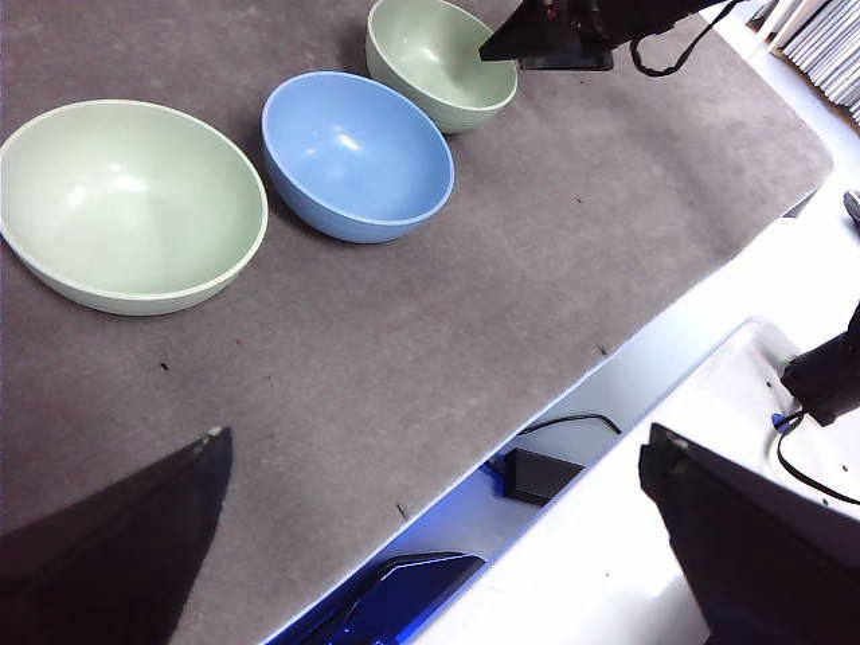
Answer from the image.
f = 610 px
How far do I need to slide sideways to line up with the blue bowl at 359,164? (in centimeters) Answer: 6.3 to the left
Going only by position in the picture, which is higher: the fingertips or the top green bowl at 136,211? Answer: the top green bowl at 136,211
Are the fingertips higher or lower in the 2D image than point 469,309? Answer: lower
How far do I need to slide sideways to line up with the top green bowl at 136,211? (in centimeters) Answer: 18.8 to the left
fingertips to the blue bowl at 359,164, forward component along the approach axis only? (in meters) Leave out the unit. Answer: 0.375
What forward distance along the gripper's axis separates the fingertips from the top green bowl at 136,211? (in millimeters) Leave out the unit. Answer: 265
